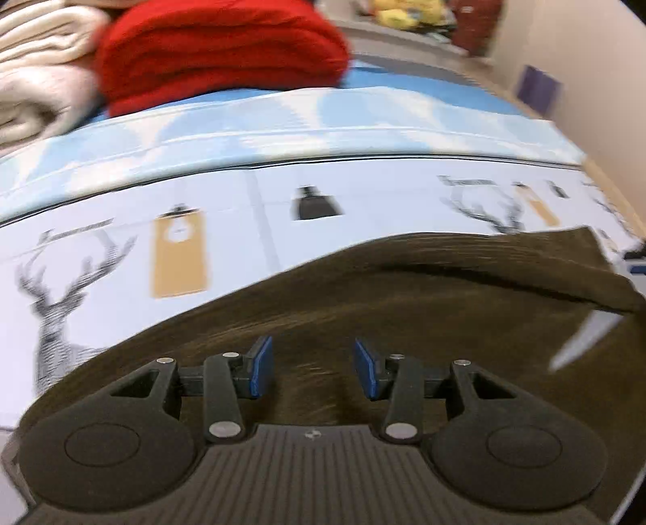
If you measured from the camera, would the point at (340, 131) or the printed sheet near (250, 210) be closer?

printed sheet near (250, 210)

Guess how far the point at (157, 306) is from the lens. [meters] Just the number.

0.256

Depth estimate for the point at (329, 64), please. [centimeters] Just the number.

55.5

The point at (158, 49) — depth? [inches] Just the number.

16.0

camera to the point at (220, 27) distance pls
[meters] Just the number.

0.416

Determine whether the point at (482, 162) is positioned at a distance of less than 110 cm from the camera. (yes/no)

yes

